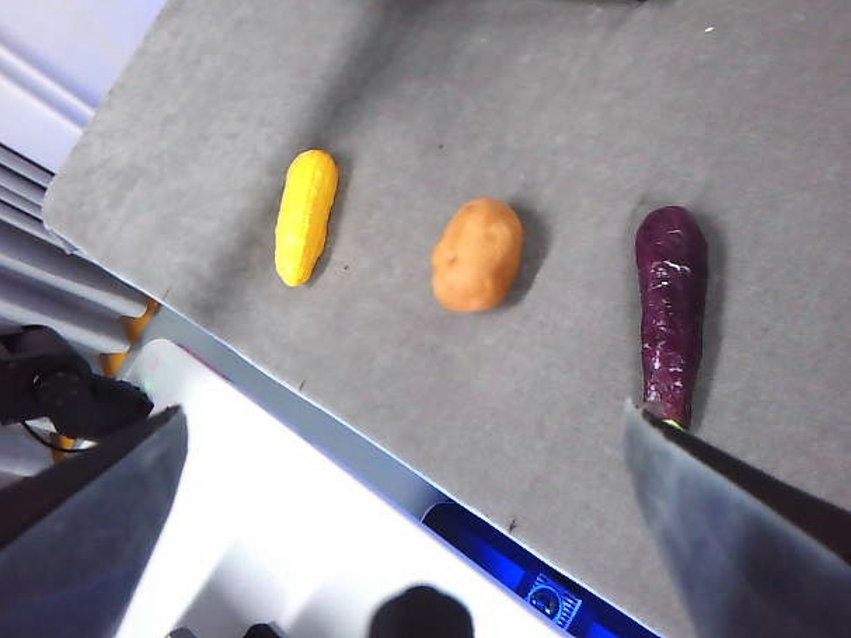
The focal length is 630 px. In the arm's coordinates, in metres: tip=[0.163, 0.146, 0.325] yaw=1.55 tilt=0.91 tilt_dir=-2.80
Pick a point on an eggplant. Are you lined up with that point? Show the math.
Eggplant: pixel (672, 309)
Going straight down, the gripper lands at: (620, 553)
Offset right in the image ≈ 0.055 m
Offset up in the image ≈ 0.136 m
Image right, in the arm's axes = (cos(yaw), sin(yaw)) = (cos(1.55), sin(1.55)) = (0.021, 1.000)
Image up, in the arm's axes = (-sin(yaw), cos(yaw)) = (-1.000, 0.021)
Move = offset right * image right + offset up * image up = 0.055 * (0.021, 1.000) + 0.136 * (-1.000, 0.021) = (-0.135, 0.058) m
New position = tip + move = (0.163, 0.146) + (-0.135, 0.058) = (0.028, 0.204) m
Distance to move = sqrt((-0.135)^2 + 0.058^2) = 0.147 m
Lined up (within 0.02 m)? 0.147 >= 0.02, so no
